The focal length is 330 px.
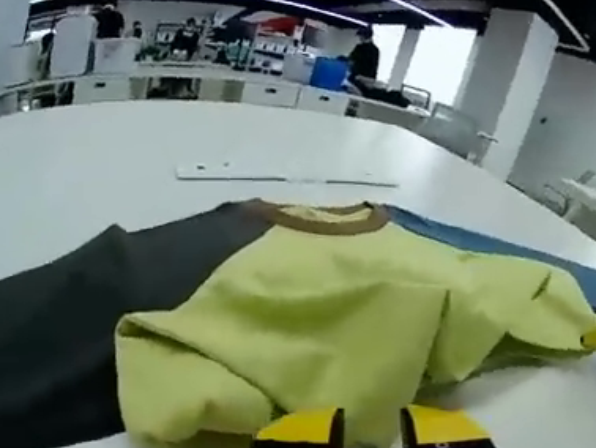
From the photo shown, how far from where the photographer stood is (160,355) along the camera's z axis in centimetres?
12.5

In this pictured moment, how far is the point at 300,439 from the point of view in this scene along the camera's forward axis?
8.3cm

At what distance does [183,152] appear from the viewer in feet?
1.41

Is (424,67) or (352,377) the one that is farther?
(424,67)

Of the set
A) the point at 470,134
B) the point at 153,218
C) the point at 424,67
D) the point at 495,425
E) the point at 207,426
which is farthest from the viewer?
the point at 424,67

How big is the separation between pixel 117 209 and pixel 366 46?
474.1cm

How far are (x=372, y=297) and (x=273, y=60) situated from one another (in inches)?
241.42

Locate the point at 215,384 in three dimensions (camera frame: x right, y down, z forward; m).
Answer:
(-0.034, 0.059, 0.114)

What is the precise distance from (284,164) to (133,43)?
6.821 ft

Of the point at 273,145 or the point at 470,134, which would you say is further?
the point at 470,134

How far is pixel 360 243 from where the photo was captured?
266mm

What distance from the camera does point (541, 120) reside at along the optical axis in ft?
12.38

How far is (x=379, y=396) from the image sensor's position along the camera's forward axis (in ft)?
0.38

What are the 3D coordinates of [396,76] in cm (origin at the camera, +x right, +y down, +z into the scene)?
(173.9, -289.2, 577.4)

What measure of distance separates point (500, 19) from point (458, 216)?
4.67m

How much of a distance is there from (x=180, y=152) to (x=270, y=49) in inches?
229.32

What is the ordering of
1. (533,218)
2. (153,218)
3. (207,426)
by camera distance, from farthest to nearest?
(533,218)
(153,218)
(207,426)

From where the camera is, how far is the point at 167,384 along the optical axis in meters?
0.11

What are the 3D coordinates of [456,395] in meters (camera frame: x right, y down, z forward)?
(0.079, 0.088, 0.141)

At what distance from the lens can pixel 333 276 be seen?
0.552 ft

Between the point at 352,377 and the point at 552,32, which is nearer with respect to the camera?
the point at 352,377

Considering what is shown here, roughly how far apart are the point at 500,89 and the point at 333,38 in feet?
13.32

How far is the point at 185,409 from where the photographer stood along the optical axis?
99 millimetres
